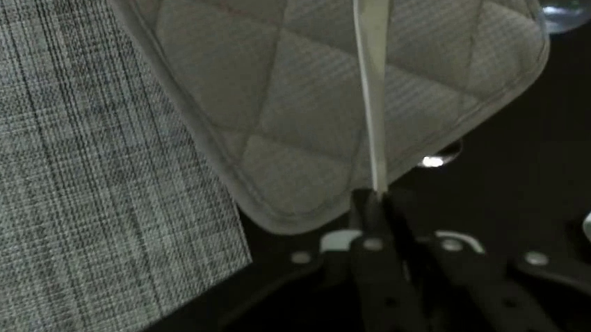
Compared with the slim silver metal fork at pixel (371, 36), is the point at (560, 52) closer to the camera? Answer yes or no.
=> no
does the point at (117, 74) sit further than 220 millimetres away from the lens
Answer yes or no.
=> yes
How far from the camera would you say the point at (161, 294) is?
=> about 327 millimetres
